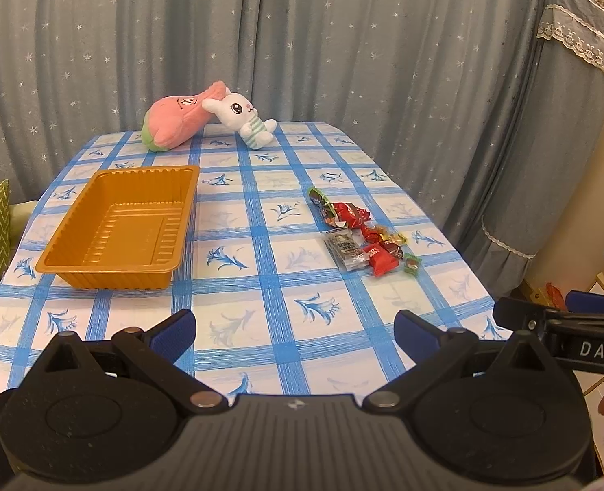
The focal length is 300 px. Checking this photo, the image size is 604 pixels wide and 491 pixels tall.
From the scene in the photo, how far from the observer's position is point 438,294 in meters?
0.43

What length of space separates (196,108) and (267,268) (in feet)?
1.55

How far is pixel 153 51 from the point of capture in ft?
2.32

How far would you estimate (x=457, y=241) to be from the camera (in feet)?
5.24

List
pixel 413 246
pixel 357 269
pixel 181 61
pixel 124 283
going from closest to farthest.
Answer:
pixel 124 283 < pixel 357 269 < pixel 413 246 < pixel 181 61

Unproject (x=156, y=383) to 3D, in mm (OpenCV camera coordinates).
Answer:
(-36, 34, 63)

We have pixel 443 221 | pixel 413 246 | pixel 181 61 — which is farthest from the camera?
pixel 443 221

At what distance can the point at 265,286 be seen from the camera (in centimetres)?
41.0

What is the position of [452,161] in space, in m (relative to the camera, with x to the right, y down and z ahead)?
(0.678, -0.372, 1.210)

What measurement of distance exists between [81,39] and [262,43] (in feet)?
1.94

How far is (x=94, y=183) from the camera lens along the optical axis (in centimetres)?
44.9

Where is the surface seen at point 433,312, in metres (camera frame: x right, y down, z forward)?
(0.188, 0.097, 0.399)

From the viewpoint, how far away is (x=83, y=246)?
39.6cm

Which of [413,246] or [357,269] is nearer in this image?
[357,269]

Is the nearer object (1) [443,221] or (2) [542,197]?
(2) [542,197]

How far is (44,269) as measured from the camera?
0.29 m

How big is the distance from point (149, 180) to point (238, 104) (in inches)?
11.74

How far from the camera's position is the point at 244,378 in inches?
11.95

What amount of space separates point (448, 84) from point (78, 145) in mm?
1431

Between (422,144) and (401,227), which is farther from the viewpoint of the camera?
(422,144)

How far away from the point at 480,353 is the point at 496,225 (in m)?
1.47

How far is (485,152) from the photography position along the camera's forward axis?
4.052 feet

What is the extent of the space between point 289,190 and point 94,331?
0.44m
